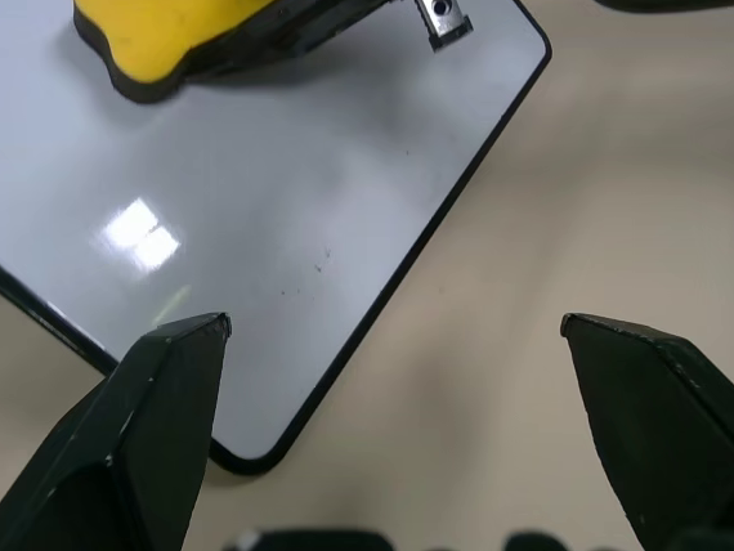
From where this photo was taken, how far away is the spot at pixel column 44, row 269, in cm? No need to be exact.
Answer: Approximately 13 cm.
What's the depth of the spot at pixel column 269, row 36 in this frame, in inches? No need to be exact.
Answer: About 6 in from the camera.
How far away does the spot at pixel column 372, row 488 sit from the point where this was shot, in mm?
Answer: 155 mm from the camera.
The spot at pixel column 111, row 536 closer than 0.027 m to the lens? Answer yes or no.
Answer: No
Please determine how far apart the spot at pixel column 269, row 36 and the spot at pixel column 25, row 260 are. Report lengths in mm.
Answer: Looks like 97 mm.
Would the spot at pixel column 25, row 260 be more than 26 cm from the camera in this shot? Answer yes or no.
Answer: No
